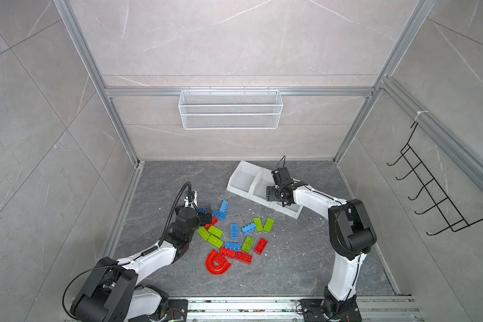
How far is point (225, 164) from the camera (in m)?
1.208
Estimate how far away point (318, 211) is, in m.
0.623
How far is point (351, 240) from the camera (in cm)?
52.0
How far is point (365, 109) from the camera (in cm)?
99.7
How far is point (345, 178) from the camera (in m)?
1.218
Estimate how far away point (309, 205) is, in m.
0.659
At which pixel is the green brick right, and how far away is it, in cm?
(246, 247), 88.2 cm
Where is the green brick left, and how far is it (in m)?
(202, 232), 0.941 m
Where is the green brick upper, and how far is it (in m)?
(217, 232), 0.929 m
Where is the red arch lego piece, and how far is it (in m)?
(224, 264), 0.848 m
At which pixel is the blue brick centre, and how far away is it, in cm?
(235, 235), 92.1 cm
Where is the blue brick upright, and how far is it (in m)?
(223, 208), 0.992 m
